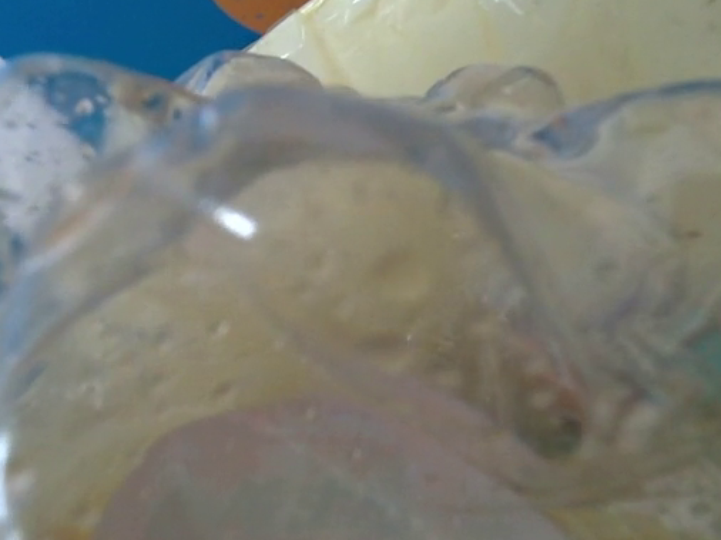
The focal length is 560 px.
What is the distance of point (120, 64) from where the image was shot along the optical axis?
0.43m

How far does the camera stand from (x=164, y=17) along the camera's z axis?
16.71 inches

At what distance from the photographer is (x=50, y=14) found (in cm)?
39.0

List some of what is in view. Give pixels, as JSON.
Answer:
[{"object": "clear bottle", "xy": [302, 381]}]

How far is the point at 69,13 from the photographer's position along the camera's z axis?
0.40m

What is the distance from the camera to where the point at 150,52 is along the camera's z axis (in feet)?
1.43

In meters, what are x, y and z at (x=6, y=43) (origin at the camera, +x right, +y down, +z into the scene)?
(-0.253, -0.162, 0.390)

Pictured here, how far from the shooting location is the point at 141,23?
1.377 ft

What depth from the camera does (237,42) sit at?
0.46 meters

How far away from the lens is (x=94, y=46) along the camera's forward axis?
0.41 meters
